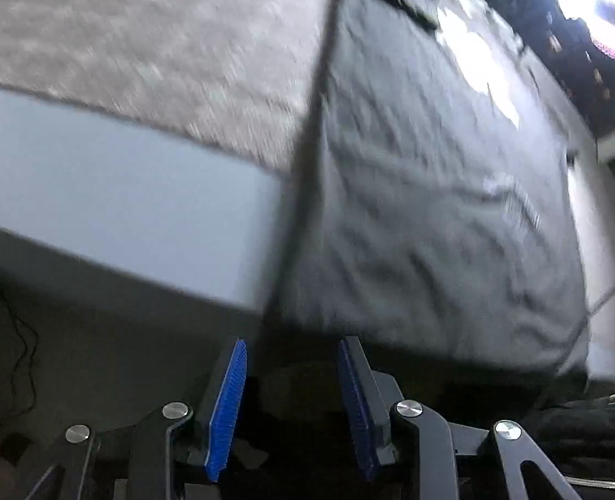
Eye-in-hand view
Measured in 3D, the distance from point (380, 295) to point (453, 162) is 5.8 inches.
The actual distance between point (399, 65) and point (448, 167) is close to 4.3 inches.
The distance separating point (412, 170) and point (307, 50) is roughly 4.9 inches.
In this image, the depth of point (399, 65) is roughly 10.8 inches.
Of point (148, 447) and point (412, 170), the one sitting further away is point (412, 170).
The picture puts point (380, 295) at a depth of 7.8 inches.
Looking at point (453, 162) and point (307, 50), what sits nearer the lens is point (307, 50).
